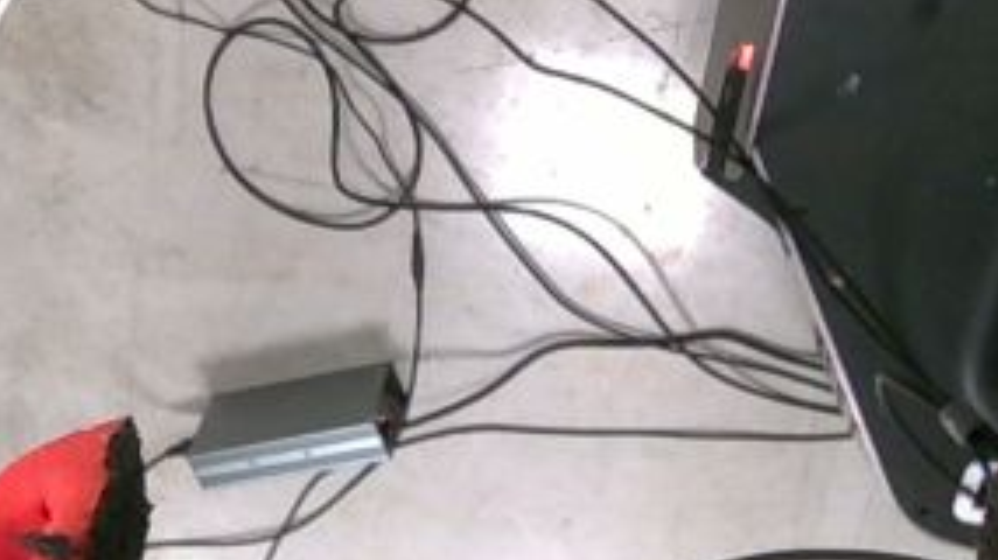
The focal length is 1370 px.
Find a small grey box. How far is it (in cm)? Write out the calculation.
Position in the image: (334, 418)
Endpoints: (191, 446), (404, 407)
Size in the image = sqrt((404 - 191)^2 + (446 - 407)^2) = 217 px
Actual size ≈ 22.6 cm
Distance from the camera = focal length * actual size / size in the image = 1370 * 22.6 / 217 = 142.7 cm
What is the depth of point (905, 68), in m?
0.893
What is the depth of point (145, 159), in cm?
137.3
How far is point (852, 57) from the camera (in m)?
0.894
